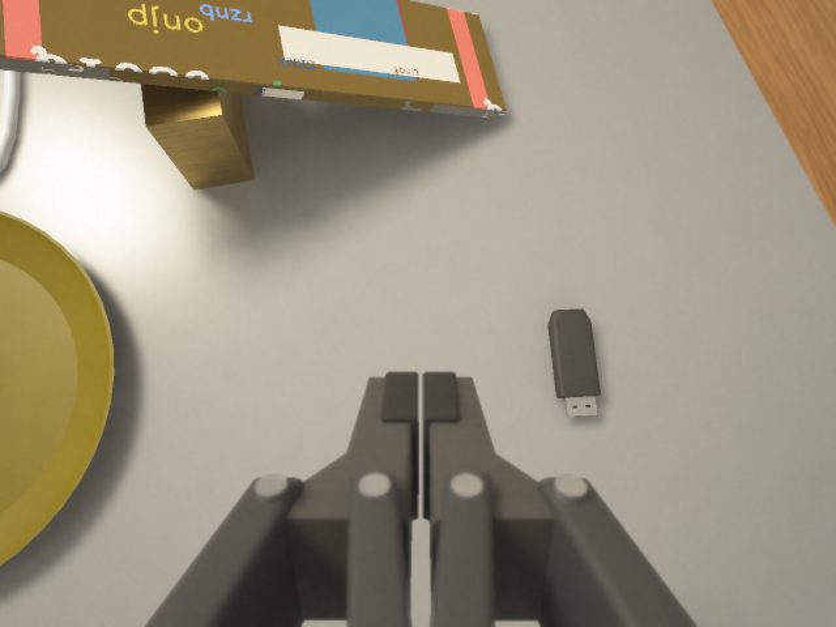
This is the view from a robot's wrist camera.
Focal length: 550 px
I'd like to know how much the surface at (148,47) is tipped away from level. 23°
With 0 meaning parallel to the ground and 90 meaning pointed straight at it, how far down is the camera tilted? 76°
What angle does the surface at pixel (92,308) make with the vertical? 60°
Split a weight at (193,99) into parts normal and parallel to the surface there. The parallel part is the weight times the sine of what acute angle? 0°
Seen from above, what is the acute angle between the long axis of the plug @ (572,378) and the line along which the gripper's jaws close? 87°
